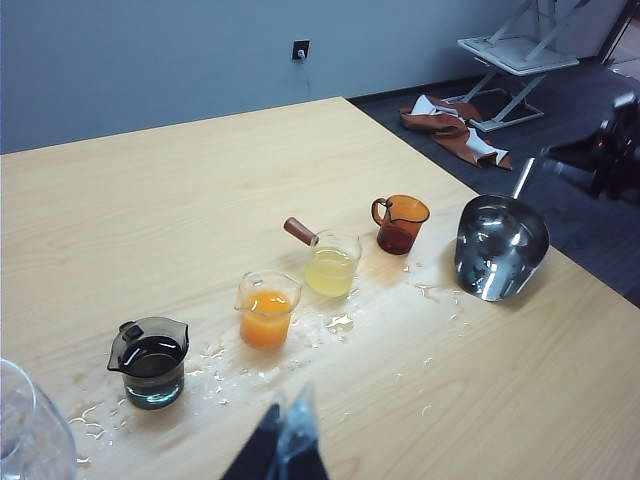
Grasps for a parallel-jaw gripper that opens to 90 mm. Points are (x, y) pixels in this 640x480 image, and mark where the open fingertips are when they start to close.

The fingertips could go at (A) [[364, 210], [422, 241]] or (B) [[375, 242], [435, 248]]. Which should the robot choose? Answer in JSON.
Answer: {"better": "A", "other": "slips"}

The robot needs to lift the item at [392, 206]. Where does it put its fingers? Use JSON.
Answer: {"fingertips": [[368, 216], [431, 229]]}

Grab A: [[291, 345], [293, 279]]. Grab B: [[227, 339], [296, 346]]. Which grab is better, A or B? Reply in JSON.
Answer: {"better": "A", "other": "slips"}

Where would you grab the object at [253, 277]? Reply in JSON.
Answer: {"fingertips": [[227, 302], [305, 312]]}

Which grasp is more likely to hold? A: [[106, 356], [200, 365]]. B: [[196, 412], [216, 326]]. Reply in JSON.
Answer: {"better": "A", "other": "slips"}

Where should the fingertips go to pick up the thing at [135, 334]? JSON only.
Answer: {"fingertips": [[98, 373], [202, 352]]}

